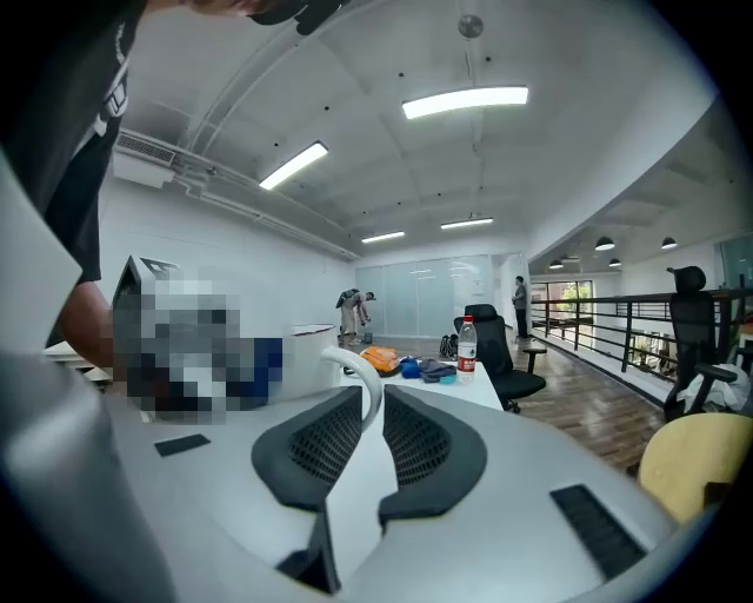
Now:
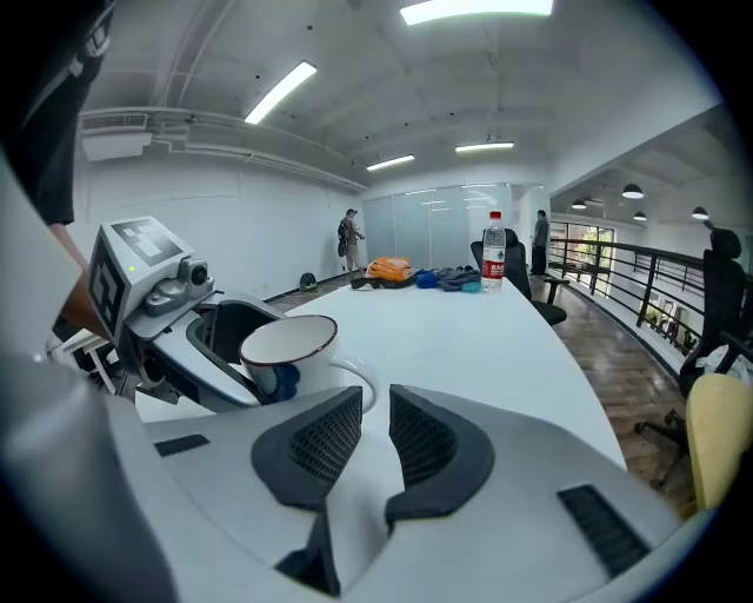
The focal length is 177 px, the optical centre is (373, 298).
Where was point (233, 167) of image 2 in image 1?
[241, 224]
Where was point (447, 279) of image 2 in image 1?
[427, 372]
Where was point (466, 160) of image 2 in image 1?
[451, 235]
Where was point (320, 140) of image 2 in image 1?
[323, 211]
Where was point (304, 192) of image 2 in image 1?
[302, 256]
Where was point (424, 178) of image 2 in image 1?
[412, 251]
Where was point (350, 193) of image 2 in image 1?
[344, 261]
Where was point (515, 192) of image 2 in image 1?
[496, 261]
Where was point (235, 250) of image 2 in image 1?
[230, 302]
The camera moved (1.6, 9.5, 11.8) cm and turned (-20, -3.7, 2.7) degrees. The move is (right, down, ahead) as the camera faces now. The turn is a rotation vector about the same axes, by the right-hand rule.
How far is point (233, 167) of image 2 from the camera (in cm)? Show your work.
In image 1: (241, 224)
Lens distortion: too large to triangulate
Depth by eye ≈ 234.9 cm
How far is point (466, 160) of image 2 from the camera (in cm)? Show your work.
In image 1: (451, 235)
Lens distortion: too large to triangulate
Depth by eye ≈ 375.0 cm
